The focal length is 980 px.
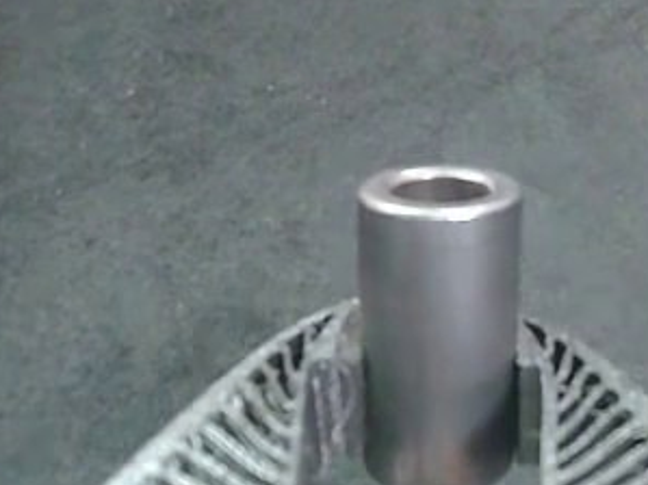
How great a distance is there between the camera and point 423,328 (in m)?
0.112

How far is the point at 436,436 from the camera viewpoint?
11.7cm

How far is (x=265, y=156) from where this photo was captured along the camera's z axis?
217 millimetres

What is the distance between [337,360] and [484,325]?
18 millimetres

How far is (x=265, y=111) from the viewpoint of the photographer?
8.77 inches

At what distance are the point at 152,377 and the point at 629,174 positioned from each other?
10.4 cm

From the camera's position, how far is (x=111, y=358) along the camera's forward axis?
20.1cm

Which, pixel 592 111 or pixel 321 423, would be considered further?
pixel 592 111

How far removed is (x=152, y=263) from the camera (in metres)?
0.209

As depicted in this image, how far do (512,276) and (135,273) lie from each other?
0.113 meters

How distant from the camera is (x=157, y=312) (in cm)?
20.4

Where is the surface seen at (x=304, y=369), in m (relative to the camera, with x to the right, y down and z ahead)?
(-0.002, 0.014, 0.114)

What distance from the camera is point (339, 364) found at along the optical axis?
0.116 m

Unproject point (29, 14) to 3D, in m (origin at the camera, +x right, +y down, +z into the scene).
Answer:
(-0.070, -0.055, 0.247)

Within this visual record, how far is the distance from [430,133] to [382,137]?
10mm

